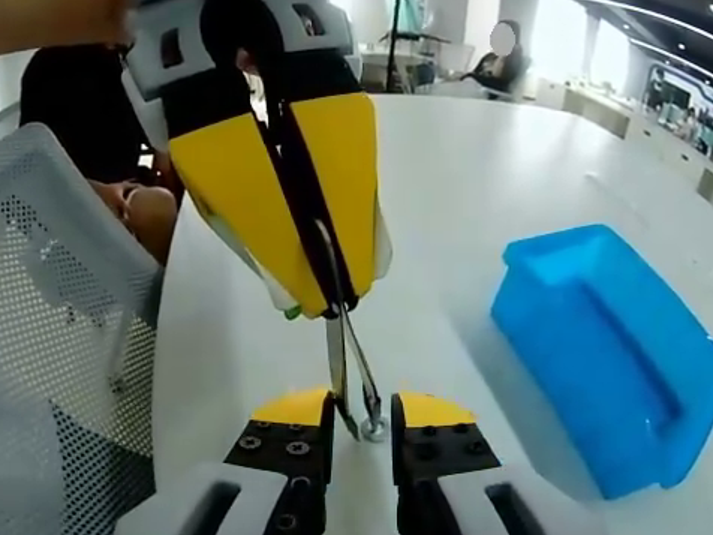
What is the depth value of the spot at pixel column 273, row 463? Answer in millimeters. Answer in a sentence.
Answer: The spot at pixel column 273, row 463 lies at roughly 67 millimeters from the camera.
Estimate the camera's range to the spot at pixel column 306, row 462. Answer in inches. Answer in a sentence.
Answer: Measured from the camera, the spot at pixel column 306, row 462 is 2.7 inches away.
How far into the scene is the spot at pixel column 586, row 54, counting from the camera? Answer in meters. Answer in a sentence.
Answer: The z-distance from the camera to the spot at pixel column 586, row 54 is 2.896 meters.
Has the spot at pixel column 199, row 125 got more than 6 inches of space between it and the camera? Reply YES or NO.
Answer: NO
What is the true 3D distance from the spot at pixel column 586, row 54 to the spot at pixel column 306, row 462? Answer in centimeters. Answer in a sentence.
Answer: As the crow flies, the spot at pixel column 586, row 54 to the spot at pixel column 306, row 462 is 537.3 centimeters.
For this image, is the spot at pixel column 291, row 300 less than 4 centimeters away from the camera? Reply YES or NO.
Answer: NO
